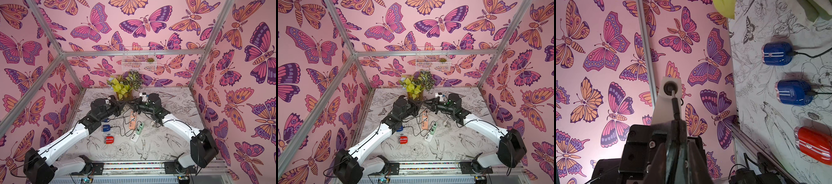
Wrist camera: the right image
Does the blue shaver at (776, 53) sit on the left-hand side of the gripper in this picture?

No

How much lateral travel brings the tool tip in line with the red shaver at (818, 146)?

Seen from the wrist camera, the red shaver at (818, 146) is offset from the fingertips by 274 millimeters right.

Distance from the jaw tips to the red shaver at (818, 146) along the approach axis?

The forward offset of the red shaver at (818, 146) from the gripper's fingertips along the gripper's axis is 111 millimeters.

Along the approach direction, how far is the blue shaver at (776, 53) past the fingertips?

Along the tool axis, the blue shaver at (776, 53) sits beyond the tool tip by 246 millimeters.

